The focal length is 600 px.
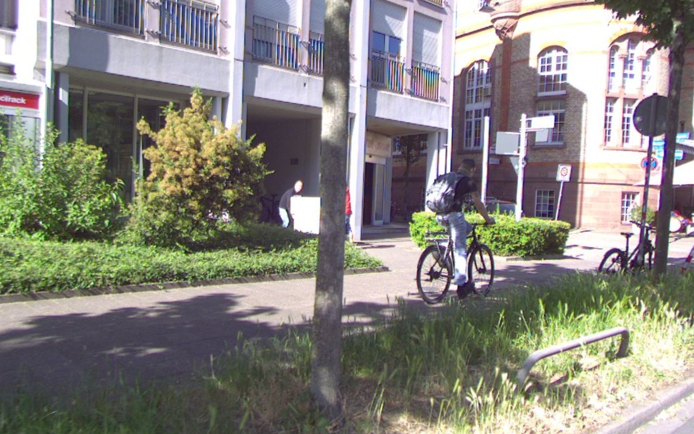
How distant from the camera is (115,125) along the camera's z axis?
16.5 meters

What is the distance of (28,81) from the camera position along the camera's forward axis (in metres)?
9.86

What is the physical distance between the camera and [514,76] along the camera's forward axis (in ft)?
112

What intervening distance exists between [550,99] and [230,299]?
2852cm

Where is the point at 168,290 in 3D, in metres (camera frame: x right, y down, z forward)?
(-2.14, 0.84, 6.98)

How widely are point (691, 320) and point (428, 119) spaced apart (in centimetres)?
1185

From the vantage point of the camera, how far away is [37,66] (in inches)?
392

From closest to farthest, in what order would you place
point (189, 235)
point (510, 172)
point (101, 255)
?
point (101, 255)
point (189, 235)
point (510, 172)

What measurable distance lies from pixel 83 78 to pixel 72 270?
6504mm

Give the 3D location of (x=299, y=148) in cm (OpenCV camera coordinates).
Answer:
(-144, -193, 1748)

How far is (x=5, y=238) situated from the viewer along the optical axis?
6699 mm

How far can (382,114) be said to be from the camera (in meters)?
16.7

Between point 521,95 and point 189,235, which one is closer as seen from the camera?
point 189,235

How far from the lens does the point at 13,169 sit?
785cm

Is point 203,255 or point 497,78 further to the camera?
point 497,78

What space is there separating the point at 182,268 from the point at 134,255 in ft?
2.05

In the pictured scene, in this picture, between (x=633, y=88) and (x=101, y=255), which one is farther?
(x=633, y=88)

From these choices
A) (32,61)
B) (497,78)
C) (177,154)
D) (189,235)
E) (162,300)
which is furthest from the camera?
(497,78)

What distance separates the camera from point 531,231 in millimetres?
13694

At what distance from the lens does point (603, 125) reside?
30498 mm

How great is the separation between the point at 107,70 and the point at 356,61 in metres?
8.98

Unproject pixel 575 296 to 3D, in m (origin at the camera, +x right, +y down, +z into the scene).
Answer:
(2.35, 0.80, 6.59)

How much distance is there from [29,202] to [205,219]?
259 centimetres
